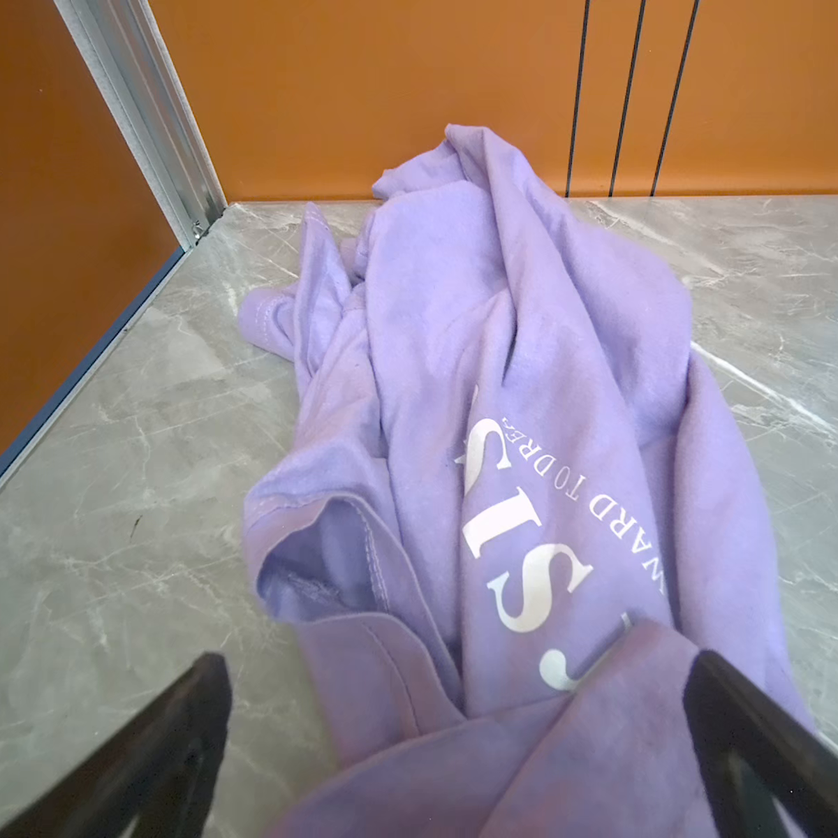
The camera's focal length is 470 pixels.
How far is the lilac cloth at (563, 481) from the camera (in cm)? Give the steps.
True size ≈ 18.4 cm
Edges: (245, 519), (750, 460)
Size in the image = √((750 - 245)² + (519 - 460)²) = 508 px
Distance from the camera = focal length · true size / size in the image = 470 · 18.4 / 508 = 17.0 cm
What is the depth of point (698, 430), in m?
0.187
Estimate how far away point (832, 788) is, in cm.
6.2
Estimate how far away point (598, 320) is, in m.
0.236
